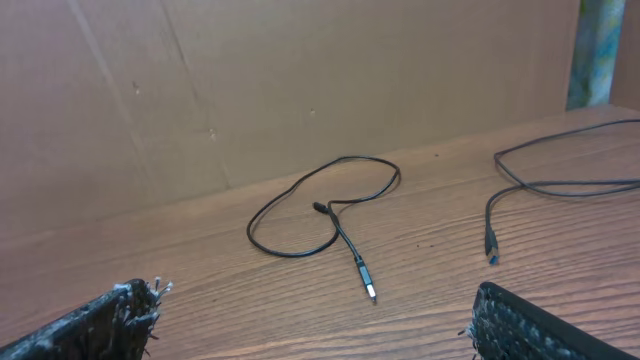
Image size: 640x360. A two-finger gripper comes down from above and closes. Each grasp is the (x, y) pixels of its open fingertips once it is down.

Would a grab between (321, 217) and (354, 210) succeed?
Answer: No

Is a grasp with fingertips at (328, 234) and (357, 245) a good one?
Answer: No

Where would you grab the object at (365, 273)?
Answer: [[334, 246], [354, 239]]

